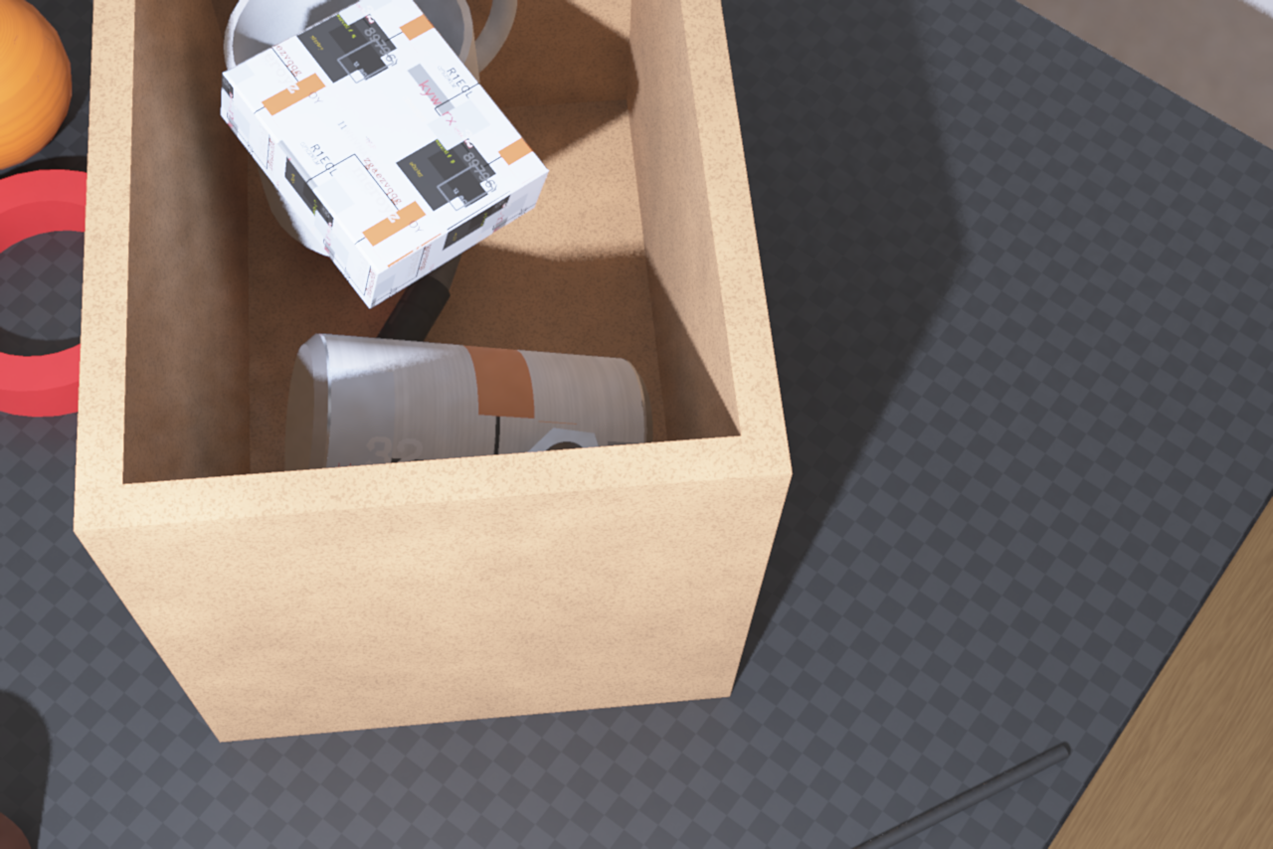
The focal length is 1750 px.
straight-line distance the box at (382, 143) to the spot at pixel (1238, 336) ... 16 inches.
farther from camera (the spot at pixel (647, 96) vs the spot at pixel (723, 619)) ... The spot at pixel (647, 96).
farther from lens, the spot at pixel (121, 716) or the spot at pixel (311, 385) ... The spot at pixel (121, 716).
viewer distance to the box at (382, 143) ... 23 inches.
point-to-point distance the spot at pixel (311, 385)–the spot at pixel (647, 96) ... 8 inches.
